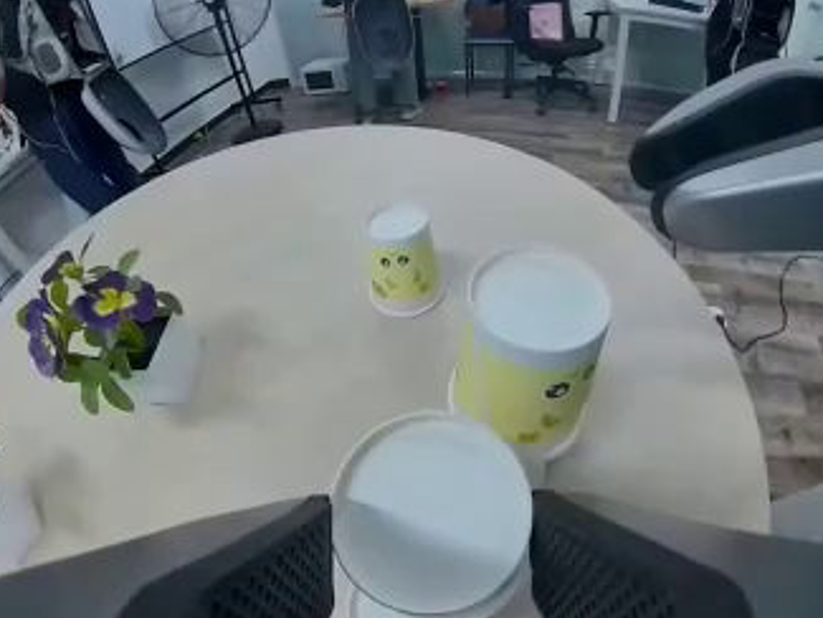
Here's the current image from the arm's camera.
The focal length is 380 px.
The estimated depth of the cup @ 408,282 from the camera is 32 cm.
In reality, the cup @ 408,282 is 5 cm wide.
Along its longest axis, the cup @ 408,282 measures 10 cm.
